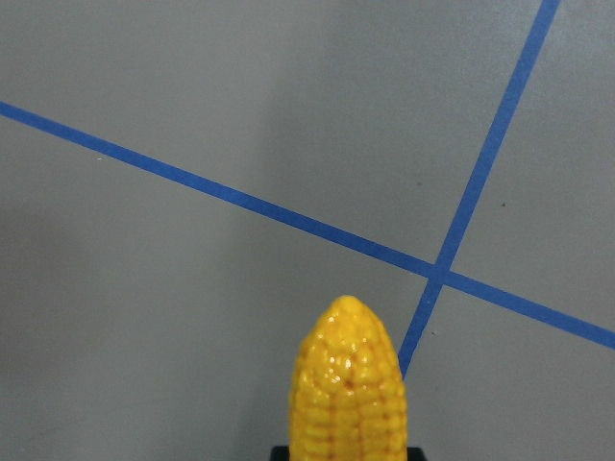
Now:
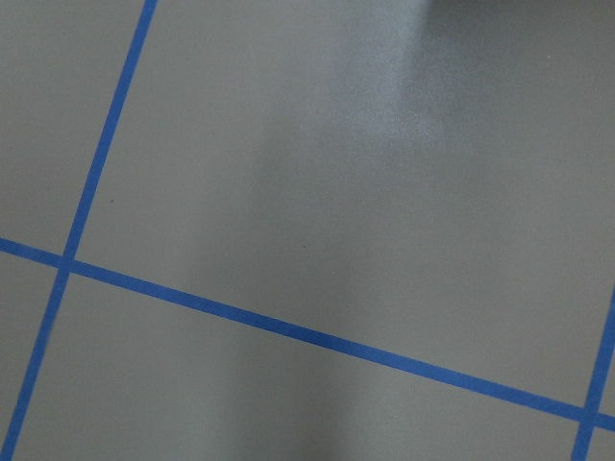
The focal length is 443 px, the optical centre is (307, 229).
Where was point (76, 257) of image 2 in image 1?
[452, 268]
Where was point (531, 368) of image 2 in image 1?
out of view
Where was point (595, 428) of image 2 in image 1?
out of view
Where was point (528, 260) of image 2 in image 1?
out of view
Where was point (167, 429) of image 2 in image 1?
out of view
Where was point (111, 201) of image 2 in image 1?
[503, 205]
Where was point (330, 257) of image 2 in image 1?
out of view
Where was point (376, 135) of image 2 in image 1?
out of view
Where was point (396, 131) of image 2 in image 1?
out of view
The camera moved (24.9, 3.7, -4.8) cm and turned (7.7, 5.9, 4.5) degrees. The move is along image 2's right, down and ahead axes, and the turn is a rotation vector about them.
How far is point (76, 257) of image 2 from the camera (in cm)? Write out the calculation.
Match in image 1: (452, 268)
Lens distortion: small
Without the rotation = (452, 268) rotated by (-7.7, -5.9, -4.5) degrees = (410, 317)
Disparity in x = 410 − 76 = 334 px
Pixels from centre = 410 − 307 = 103 px
Depth = (focal length × move right − pixels from centre × move ahead) / disparity = (443 × 24.9 − 103 × (-4.8)) / 334 = (11030.7 − (-494.4)) / 334 = 11525.1 / 334 = 34.5 cm
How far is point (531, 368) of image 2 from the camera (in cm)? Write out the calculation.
Match in image 1: out of view, so can't triangulate
Depth by eye ≈ 31.2 cm
